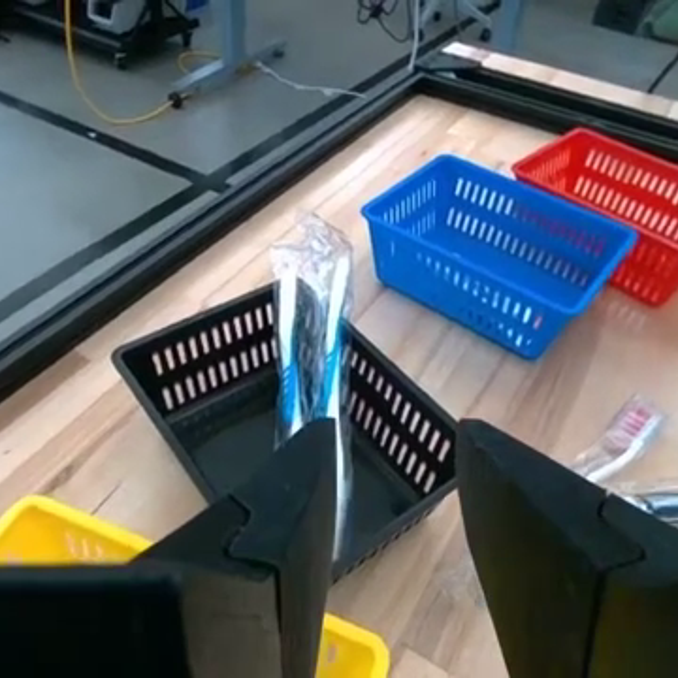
Q1. Left/right offset of the yellow basket located at (44,535) with respect to the end effector? Give it in millimetres.
A1. Left 129 mm.

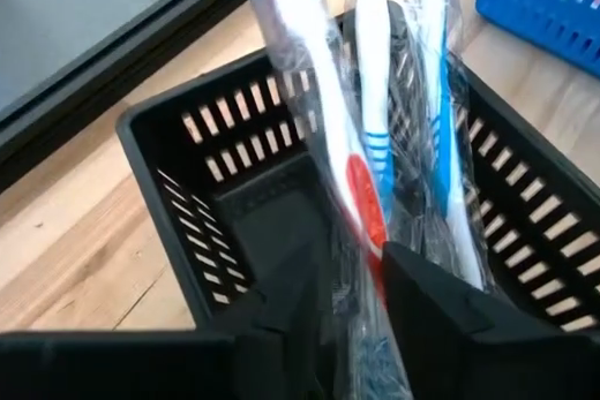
Q2. Left/right offset of the toothbrush located at (373,8) with respect to the end effector? Give it in millimetres.
A2. Right 9 mm.

